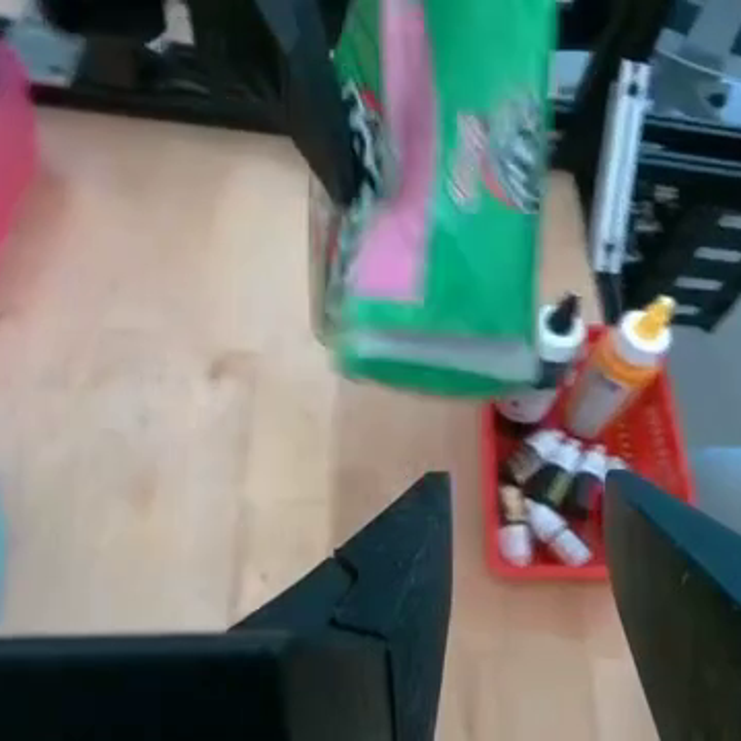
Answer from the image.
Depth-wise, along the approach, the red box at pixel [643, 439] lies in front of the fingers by 27 cm.
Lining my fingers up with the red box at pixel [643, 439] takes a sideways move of 10 cm right.
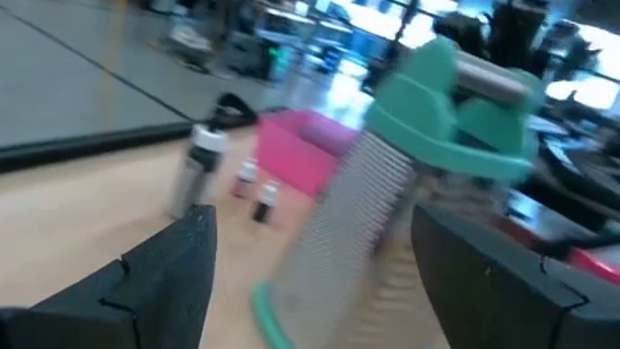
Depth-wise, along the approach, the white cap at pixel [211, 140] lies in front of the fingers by 28 cm.
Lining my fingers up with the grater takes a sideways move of 9 cm right.
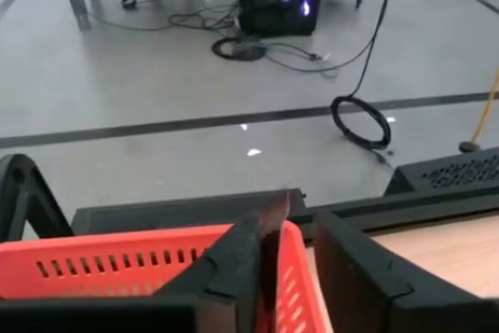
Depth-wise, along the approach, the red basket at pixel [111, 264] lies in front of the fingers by 5 cm.
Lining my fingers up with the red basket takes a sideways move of 8 cm left.
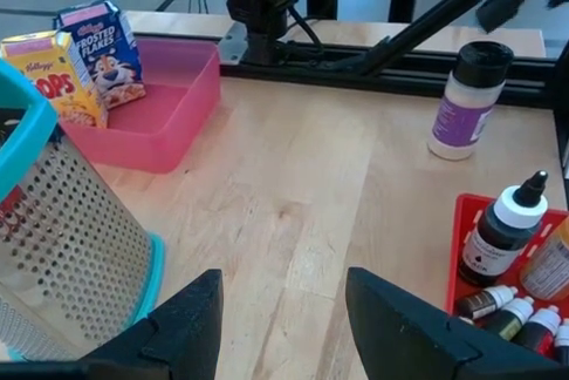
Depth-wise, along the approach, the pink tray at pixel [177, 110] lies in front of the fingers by 33 cm.
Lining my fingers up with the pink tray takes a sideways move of 9 cm left.
